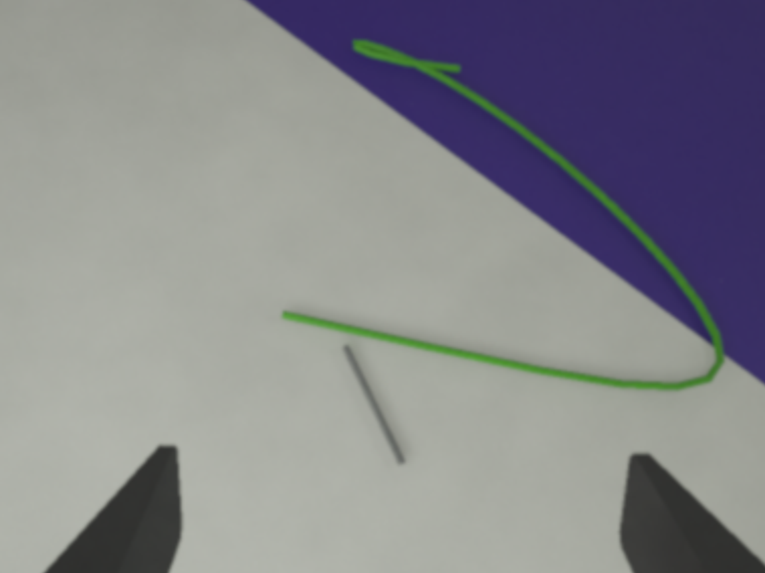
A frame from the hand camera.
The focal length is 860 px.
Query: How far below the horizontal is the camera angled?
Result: 54°
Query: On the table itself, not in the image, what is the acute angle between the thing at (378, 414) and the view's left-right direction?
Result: 65°
